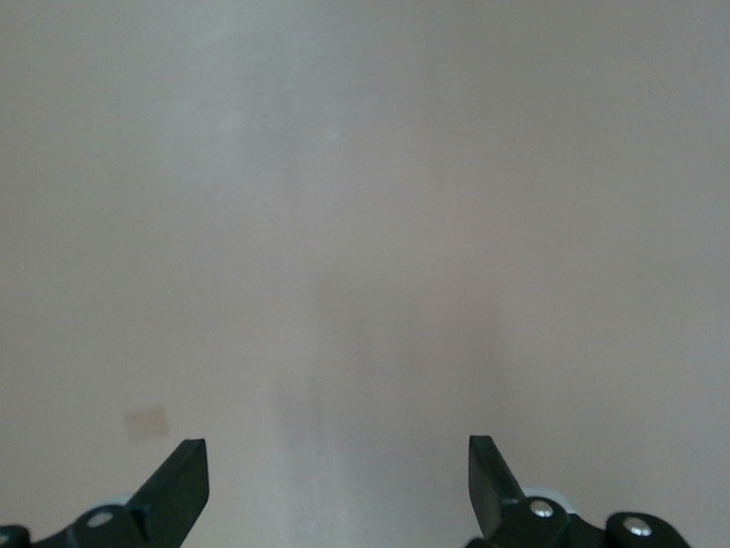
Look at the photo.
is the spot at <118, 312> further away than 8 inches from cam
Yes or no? yes
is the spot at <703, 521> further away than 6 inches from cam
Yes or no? yes
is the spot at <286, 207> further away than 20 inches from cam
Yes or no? no
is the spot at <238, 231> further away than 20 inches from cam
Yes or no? no
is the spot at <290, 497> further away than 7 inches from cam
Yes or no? yes
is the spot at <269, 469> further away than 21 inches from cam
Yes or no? no
